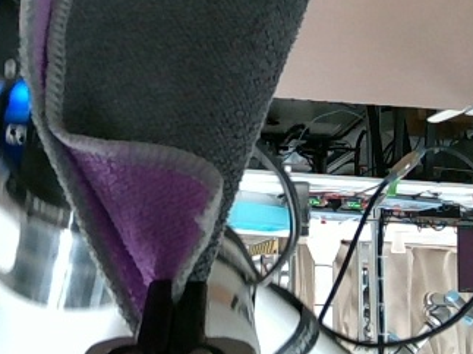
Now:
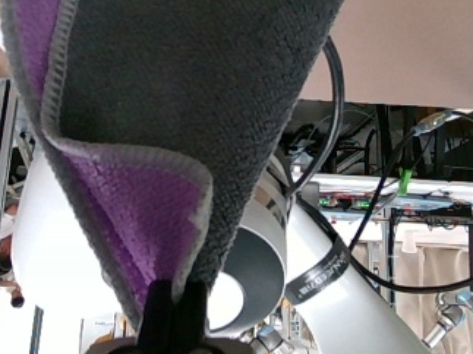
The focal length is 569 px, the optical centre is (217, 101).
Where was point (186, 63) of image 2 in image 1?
moved
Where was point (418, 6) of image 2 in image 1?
[408, 7]
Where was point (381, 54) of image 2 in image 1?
[371, 55]
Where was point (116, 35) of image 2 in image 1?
moved
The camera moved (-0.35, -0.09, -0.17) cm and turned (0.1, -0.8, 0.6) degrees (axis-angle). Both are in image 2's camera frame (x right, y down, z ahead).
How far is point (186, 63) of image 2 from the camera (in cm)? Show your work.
Match in image 1: it moved, so can't triangulate
Depth by eye ≈ 16.1 cm
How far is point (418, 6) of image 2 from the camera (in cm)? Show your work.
Match in image 1: (408, 7)
Lens distortion: small
Without the rotation = (408, 7) rotated by (-0.1, 0.8, -0.6) degrees = (416, 6)
Shift in x = 416 - 418 = -2 px, too small to triangulate
Depth by eye ≈ 86.2 cm
